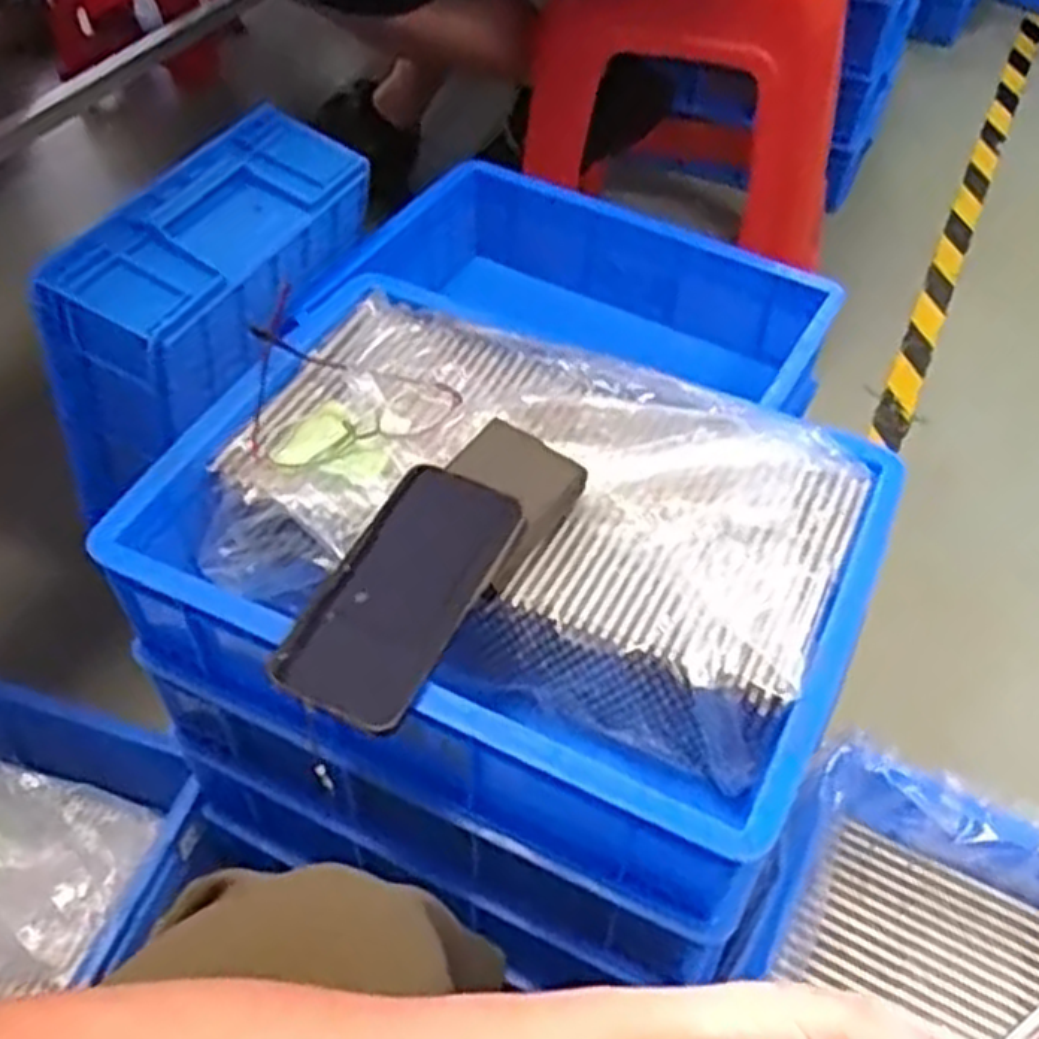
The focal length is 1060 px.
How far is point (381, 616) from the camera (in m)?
0.574
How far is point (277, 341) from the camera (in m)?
0.685
